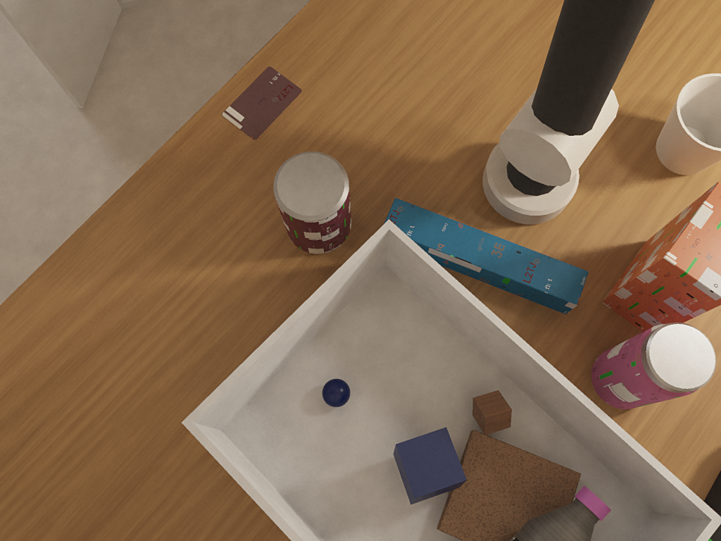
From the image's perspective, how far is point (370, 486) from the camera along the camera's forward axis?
0.679 m

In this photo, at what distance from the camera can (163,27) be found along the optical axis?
163.6 centimetres

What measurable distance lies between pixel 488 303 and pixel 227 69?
110.5 centimetres

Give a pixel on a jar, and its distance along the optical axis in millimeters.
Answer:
(654, 366), 567 millimeters

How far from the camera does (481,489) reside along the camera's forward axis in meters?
0.656

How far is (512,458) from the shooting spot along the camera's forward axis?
66.4cm

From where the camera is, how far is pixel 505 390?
0.705 m

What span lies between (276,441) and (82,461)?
0.199 meters

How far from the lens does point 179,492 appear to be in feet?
2.237

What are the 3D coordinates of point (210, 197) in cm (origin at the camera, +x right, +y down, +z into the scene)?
(-17.1, -8.3, 77.3)

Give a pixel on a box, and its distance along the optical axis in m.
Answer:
(491,258), 0.704 m

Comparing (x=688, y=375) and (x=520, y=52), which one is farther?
(x=520, y=52)

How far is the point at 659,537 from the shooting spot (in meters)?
0.615

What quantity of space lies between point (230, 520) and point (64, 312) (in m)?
0.287

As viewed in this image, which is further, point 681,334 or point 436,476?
point 436,476

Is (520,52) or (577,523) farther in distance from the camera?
(520,52)

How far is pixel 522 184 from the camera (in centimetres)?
71.8

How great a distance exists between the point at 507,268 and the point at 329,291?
197mm

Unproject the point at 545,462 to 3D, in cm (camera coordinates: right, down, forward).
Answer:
(18.1, 18.8, 66.3)
